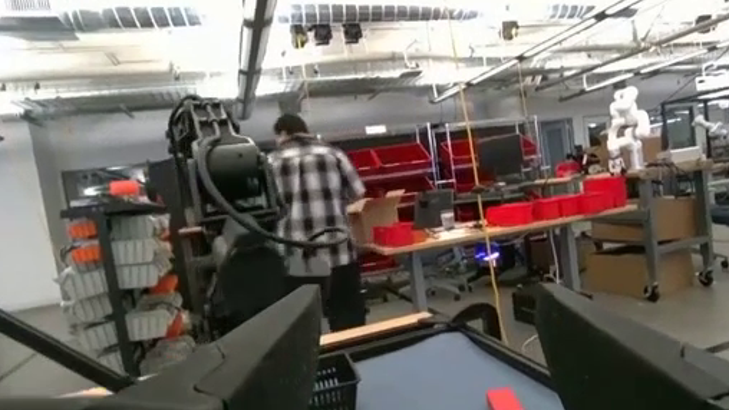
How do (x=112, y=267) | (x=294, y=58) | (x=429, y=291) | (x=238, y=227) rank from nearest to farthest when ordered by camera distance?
(x=238, y=227) → (x=112, y=267) → (x=429, y=291) → (x=294, y=58)

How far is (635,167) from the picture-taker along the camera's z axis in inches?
126.18

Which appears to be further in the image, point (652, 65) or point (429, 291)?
point (652, 65)

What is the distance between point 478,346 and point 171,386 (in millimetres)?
700

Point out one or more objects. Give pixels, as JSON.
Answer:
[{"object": "checked shirt", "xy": [317, 199]}]

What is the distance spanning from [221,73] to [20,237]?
8.265 ft

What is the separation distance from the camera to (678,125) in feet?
14.04

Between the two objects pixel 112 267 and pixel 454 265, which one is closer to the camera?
pixel 112 267

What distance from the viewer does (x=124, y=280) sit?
8.133 ft

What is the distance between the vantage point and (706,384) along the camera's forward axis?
58 mm

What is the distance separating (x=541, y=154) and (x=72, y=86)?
15.363 feet

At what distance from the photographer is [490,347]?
0.67 meters

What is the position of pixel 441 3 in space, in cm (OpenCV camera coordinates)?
(65.0, -169.8, 395.5)

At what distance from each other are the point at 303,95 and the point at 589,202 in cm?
304.6

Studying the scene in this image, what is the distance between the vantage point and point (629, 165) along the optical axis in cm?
323.2

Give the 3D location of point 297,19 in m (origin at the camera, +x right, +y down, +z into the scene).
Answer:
(-0.548, -1.529, 3.911)

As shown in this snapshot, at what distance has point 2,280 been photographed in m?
4.57

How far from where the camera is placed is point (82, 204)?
2.38 metres
